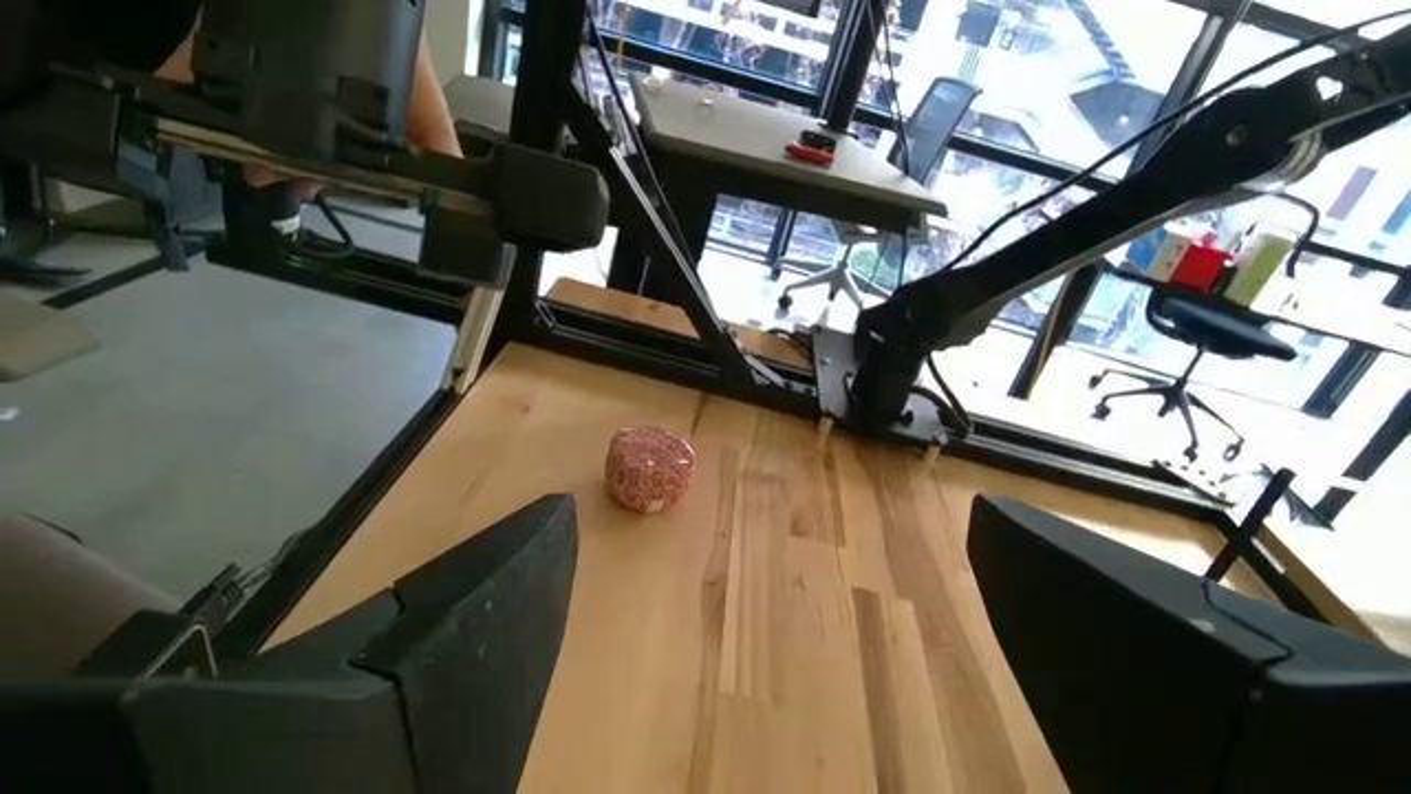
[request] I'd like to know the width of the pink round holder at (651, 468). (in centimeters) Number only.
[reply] 6.2
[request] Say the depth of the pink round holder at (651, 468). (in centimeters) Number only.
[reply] 49.2
